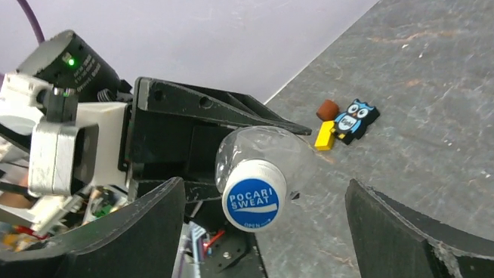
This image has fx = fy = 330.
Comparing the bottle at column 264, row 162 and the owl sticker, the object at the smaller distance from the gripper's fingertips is the bottle.
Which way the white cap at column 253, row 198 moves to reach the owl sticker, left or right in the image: right.
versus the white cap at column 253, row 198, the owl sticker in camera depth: farther
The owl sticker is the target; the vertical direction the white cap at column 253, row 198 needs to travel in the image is up.
